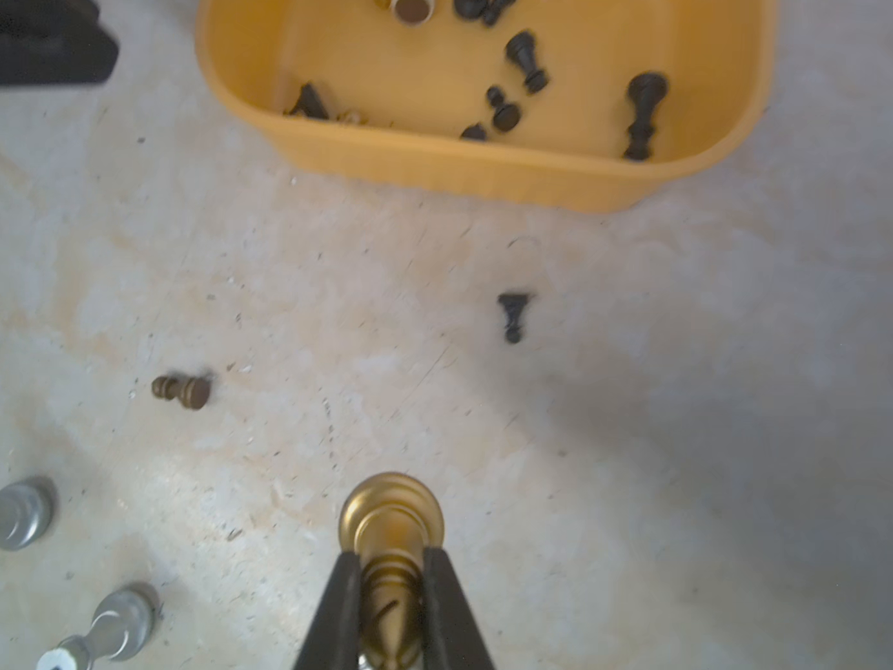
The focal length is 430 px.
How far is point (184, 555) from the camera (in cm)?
22.1
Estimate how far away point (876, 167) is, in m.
0.226
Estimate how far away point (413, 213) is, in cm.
24.1
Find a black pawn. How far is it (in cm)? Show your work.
Location: (520, 51)
Edges: (514, 36), (541, 89)
Span in pixels = √((541 - 514)² + (89 - 36)²) = 59 px
Physical span ≈ 3.1 cm
Depth = focal length · physical span / span in pixels = 430 · 3.1 / 59 = 22.6 cm
